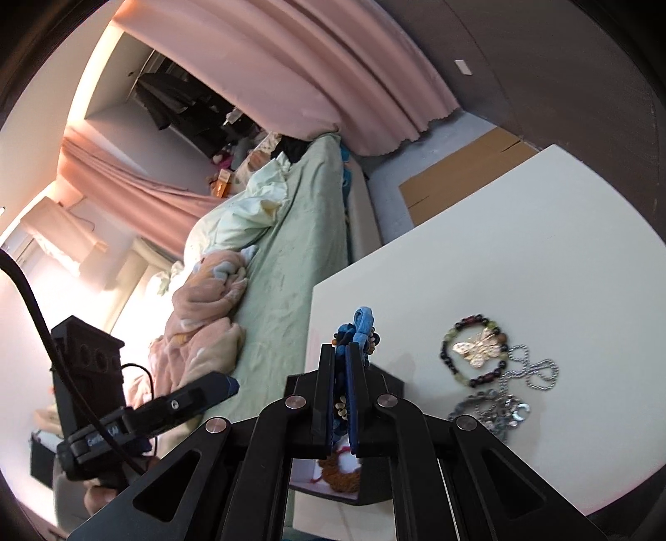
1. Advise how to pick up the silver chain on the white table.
Grip it gently and lift it slowly so it doesn't tangle or snag on the jewelry beside it.
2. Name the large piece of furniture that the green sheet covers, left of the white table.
It is a bed.
3. Which one is less deep in the scene, the gold butterfly located at (x=477, y=350) or the box located at (x=375, y=479)?
the box
4. Depth estimate for pixel (x=360, y=486), please.
13.7 cm
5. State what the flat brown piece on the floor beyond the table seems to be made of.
It seems to be made of cardboard.
